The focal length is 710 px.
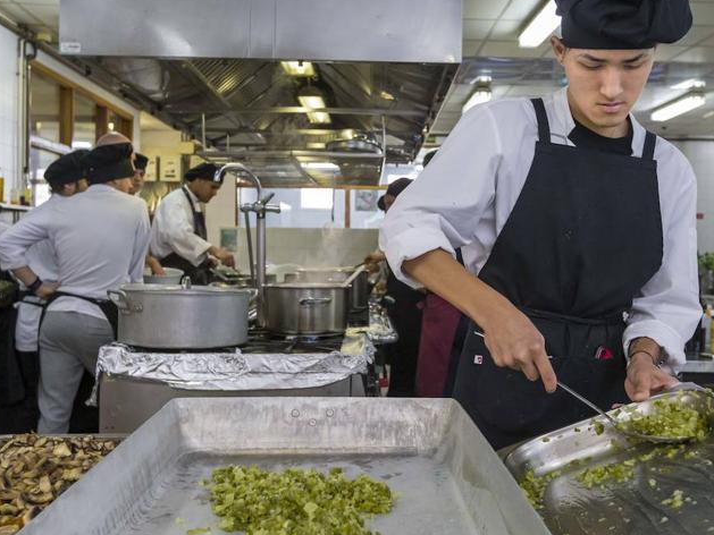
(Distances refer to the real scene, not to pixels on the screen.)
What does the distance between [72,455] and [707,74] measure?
318 inches

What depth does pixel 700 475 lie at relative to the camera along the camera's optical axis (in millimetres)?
1029

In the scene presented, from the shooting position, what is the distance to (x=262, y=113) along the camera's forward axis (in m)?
4.19

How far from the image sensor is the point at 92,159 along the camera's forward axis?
348cm

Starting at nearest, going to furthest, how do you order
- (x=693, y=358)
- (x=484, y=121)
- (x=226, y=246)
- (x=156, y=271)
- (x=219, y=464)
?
1. (x=219, y=464)
2. (x=484, y=121)
3. (x=693, y=358)
4. (x=156, y=271)
5. (x=226, y=246)

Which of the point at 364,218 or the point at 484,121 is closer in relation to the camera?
the point at 484,121

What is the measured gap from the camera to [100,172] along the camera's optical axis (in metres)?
3.50

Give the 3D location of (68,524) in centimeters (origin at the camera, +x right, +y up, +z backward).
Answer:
(-31, -28, -78)

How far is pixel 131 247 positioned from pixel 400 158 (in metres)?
2.71

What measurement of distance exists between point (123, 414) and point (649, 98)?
8458 mm

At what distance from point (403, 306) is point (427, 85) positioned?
1540mm

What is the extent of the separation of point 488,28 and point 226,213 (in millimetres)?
3948

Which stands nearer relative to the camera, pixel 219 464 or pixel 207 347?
pixel 219 464

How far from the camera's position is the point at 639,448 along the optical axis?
1.15 meters

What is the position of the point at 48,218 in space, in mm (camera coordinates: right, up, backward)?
(-1463, 235, -3384)

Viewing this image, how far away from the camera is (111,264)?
3440 millimetres

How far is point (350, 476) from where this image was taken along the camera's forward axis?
1.19 m

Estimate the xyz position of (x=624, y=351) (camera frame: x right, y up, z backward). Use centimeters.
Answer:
(57, -18, -151)

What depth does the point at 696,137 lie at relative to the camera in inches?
479

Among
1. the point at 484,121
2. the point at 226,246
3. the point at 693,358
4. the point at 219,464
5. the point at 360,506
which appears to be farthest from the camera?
the point at 226,246

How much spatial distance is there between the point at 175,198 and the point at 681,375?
11.5 ft

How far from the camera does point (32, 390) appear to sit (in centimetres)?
381

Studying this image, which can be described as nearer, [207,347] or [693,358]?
[207,347]
